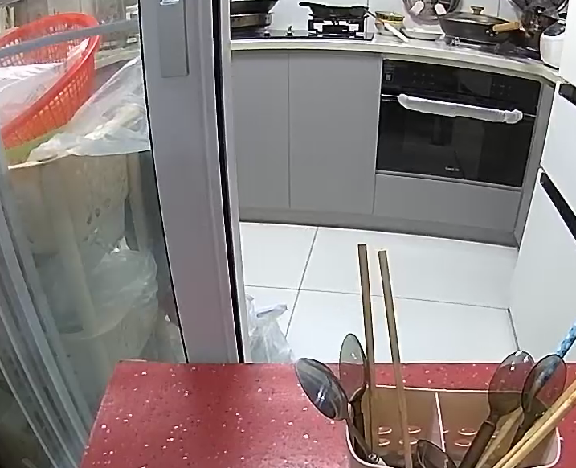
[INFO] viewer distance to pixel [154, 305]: 798 mm
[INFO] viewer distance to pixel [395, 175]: 1961 mm
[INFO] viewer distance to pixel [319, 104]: 1897 mm
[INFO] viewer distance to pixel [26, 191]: 601 mm
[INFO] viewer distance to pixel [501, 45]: 1798 mm
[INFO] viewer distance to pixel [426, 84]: 1776 mm
